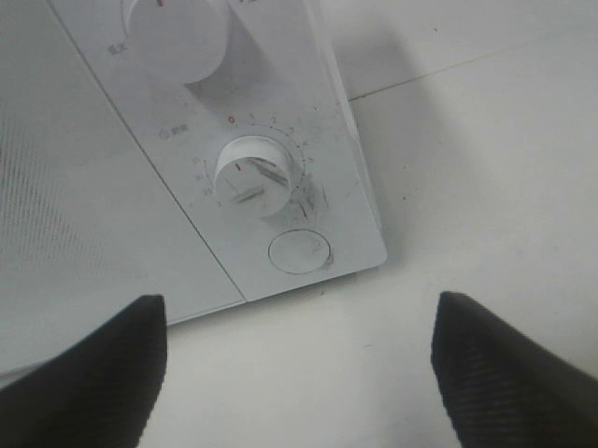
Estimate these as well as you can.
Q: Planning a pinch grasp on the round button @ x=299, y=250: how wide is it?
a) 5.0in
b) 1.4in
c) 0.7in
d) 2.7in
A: b
